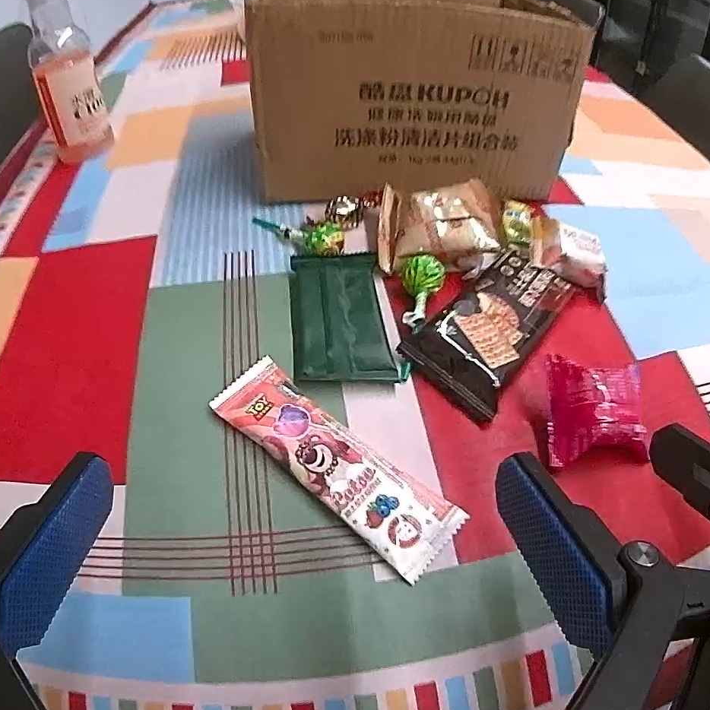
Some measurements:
**Question:** If the robot shifts sideways to the camera's left, does it go toward or away from the bottle seen at x=62, y=61?
1) away from 2) toward
**Answer:** 2

**Question:** Shifting my gaze from the long pink Lotso lollipop packet seen at x=404, y=521 to the bottle seen at x=62, y=61 in this shot, do my eyes move left or right?
1) right 2) left
**Answer:** 2

**Question:** Using a depth slice that isolates whichever of the long pink Lotso lollipop packet seen at x=404, y=521 and the bottle seen at x=62, y=61 is nearer, would the slice contain the bottle seen at x=62, y=61?
1) yes 2) no
**Answer:** 2

